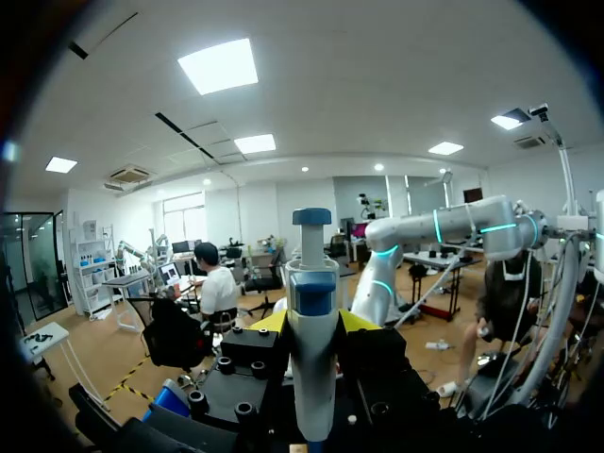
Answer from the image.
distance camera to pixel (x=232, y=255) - 9.6 ft.
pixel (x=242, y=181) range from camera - 15.6 ft.
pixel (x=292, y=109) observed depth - 6.7 ft.
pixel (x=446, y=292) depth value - 8.8 ft.
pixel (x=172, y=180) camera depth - 11.1 ft.
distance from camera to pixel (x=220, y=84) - 4.1 ft.
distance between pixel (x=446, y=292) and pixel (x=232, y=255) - 11.6 ft.
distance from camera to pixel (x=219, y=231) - 16.1 ft.
